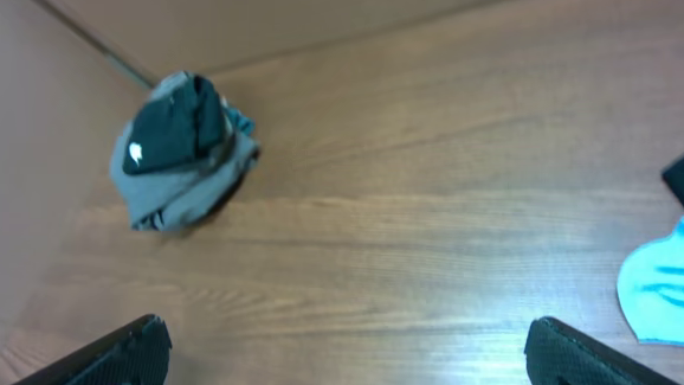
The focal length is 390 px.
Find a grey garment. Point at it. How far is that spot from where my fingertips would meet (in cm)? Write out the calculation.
Where the fingertips would meet: at (345, 337), depth ≈ 9.5 cm
Grey garment: at (173, 197), depth ≈ 67.1 cm
Forward = object depth − fingertip depth = 67.1 − 9.5 = 57.6 cm
Right of the fingertips ≈ -30.4 cm
Down from the fingertips ≈ -3.3 cm
Distance = √(forward² + right² + down²) = √(57.6² + (-30.4)² + (-3.3)²) = 65.2 cm
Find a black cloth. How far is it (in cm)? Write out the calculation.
Location: (178, 130)
Opposite edges: (124, 159), (220, 105)
Apparent size = √((220 − 124)² + (159 − 105)²) = 110 px
Actual size ≈ 19.8 cm
Distance = focal length × actual size ÷ apparent size = 390 × 19.8 ÷ 110 = 70.2 cm
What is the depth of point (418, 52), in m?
0.68
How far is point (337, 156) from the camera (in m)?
0.65
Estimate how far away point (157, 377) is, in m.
0.09
